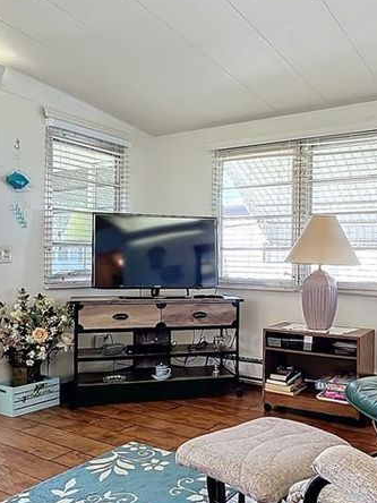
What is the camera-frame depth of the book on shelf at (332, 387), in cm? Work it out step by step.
Edges: (315, 383), (350, 383)
True size parallel to the image plane: about 24.7 cm
Apparent size = 350 - 315 = 35 px
Focal length: about 490 px
Depth = focal length * true size / apparent size = 490 * 24.7 / 35 = 345.8 cm
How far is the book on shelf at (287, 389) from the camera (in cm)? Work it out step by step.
Edges: (264, 388), (305, 387)
True size parallel to the image plane: about 30.2 cm
Apparent size = sqrt((305 - 264)^2 + (388 - 387)^2) = 41 px
Depth = focal length * true size / apparent size = 490 * 30.2 / 41 = 360.9 cm
